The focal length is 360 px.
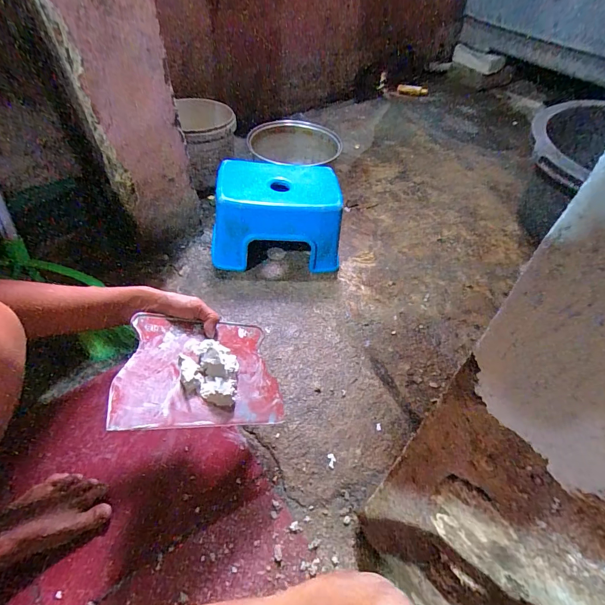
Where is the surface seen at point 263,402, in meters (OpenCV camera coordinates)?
(-0.052, 0.134, 0.482)

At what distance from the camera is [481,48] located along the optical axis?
1397 mm

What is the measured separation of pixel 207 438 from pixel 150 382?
0.608 ft

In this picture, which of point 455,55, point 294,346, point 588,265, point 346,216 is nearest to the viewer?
point 588,265

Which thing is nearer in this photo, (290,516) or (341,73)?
(290,516)

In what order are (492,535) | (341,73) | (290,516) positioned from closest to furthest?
1. (492,535)
2. (290,516)
3. (341,73)

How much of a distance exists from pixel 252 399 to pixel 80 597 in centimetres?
30.8

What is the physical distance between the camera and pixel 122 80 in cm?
56.4

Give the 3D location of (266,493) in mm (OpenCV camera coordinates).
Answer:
(-52, 272, 514)

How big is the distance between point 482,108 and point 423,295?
1016mm

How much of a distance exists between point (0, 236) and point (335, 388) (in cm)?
60.5

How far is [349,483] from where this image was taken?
0.519 meters

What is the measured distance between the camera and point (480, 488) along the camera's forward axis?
0.201 m

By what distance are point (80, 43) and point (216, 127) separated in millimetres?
386

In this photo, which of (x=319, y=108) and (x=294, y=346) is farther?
(x=319, y=108)

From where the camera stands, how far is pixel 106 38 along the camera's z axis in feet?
1.728

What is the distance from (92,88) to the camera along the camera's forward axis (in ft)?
1.810

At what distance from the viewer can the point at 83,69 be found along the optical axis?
1.747ft

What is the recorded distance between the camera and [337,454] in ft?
1.781

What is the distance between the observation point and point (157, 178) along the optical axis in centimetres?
70.8

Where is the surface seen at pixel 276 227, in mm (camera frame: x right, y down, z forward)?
(-52, -151, 727)

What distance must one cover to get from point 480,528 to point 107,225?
2.469 feet

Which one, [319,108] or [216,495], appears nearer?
[216,495]
